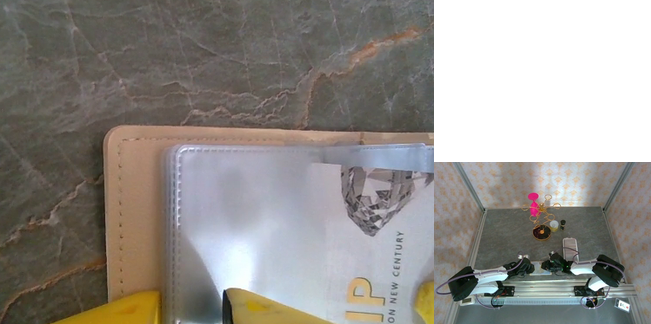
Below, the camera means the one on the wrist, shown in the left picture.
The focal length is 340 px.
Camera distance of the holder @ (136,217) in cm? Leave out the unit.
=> 8.9
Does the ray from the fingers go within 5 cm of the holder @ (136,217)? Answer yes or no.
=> Yes
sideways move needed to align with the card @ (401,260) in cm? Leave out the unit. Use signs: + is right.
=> 6.6
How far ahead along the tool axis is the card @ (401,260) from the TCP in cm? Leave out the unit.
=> 1.8
